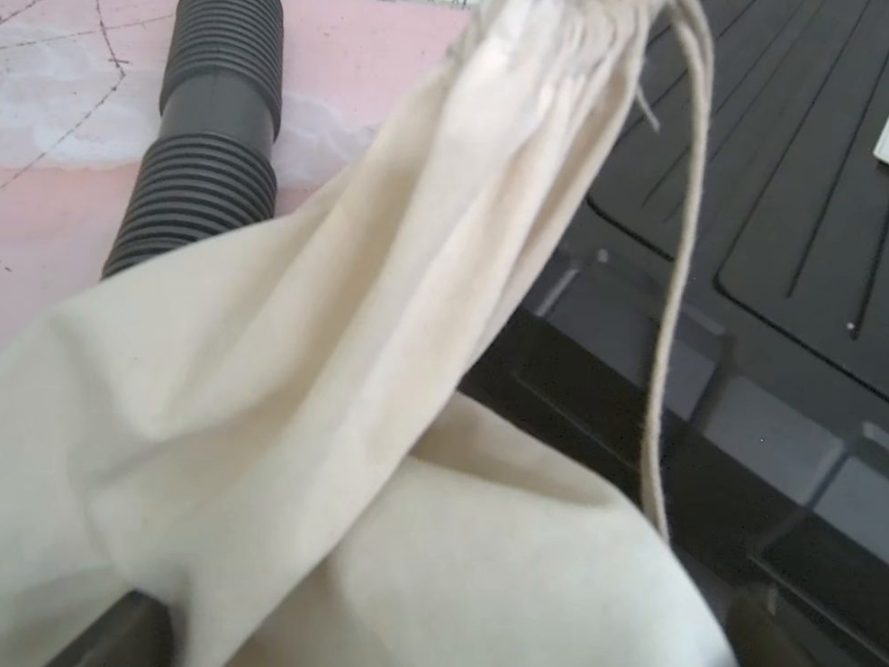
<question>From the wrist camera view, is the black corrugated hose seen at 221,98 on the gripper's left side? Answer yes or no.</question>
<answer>yes</answer>
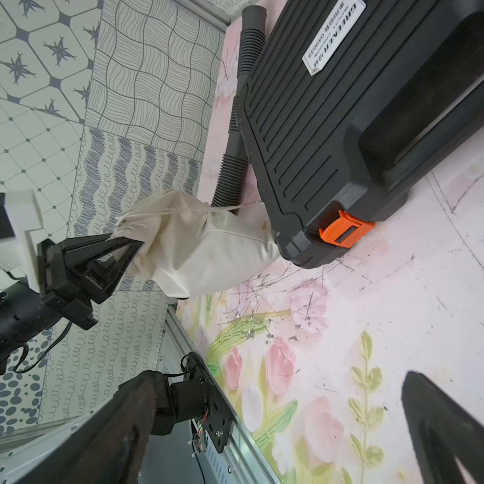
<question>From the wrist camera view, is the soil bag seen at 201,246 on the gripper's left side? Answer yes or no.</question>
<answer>yes</answer>
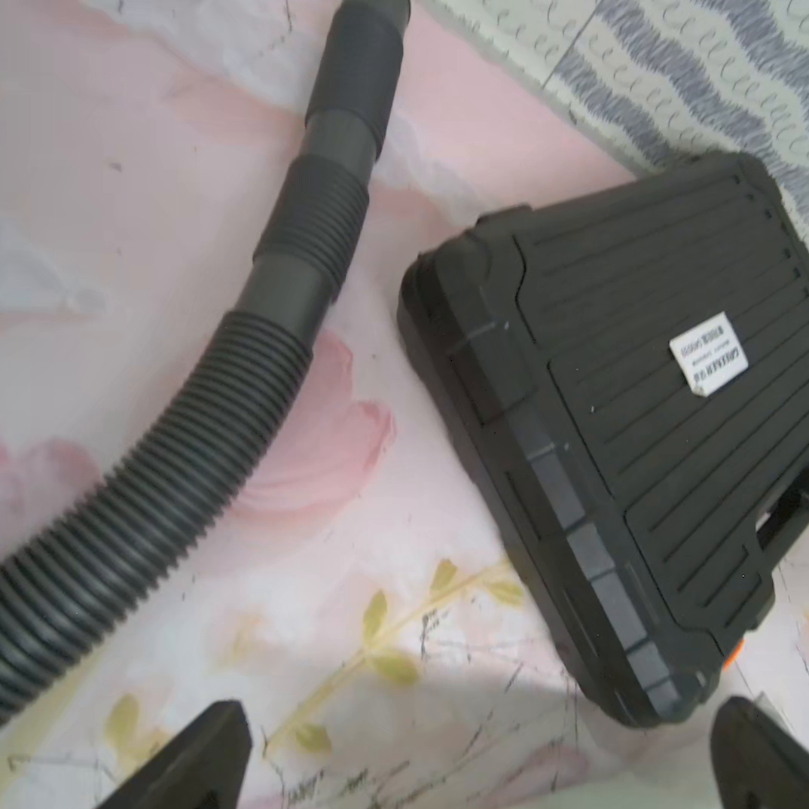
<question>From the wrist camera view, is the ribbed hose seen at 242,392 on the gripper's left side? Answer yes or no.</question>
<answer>yes</answer>
